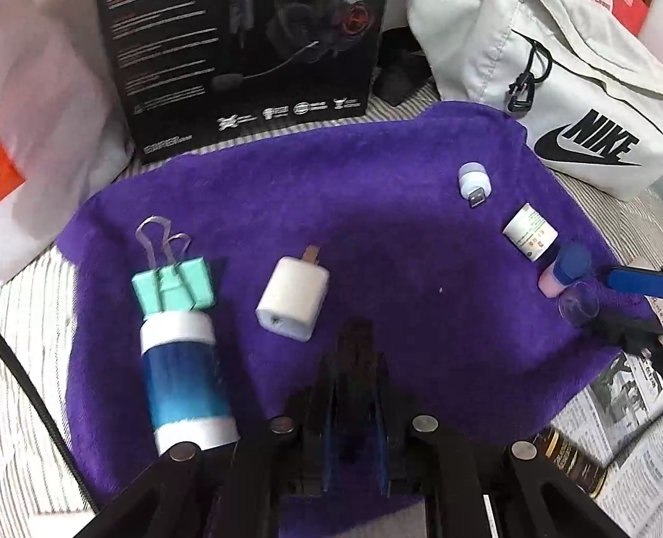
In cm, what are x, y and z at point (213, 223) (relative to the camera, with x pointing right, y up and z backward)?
(-7.5, 2.9, -19.3)

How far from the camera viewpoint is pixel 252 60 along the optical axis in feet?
0.640

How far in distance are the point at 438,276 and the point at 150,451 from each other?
182 mm

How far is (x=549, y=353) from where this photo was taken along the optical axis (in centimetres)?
16.2

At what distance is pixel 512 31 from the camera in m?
0.171

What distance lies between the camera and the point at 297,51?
0.203m

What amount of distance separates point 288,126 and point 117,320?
0.206 m

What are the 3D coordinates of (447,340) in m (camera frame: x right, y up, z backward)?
(0.063, -0.039, -0.164)

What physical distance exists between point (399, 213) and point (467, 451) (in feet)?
0.547

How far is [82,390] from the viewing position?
0.106 meters

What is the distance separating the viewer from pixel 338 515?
0.361 feet

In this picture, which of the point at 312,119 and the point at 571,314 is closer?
the point at 571,314

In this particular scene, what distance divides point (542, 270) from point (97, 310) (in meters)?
0.278

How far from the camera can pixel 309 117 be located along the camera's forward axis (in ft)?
0.855

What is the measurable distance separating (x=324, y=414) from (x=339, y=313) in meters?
0.088

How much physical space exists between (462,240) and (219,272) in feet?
0.507

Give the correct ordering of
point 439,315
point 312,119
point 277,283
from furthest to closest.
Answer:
1. point 312,119
2. point 439,315
3. point 277,283

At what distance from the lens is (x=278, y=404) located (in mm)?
142

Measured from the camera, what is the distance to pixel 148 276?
0.149 metres

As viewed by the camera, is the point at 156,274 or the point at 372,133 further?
the point at 372,133

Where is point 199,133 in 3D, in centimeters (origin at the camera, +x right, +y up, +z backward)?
(-10.7, 11.0, -22.9)

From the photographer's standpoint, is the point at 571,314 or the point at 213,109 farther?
the point at 213,109

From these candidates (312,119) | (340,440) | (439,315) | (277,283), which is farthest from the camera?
(312,119)
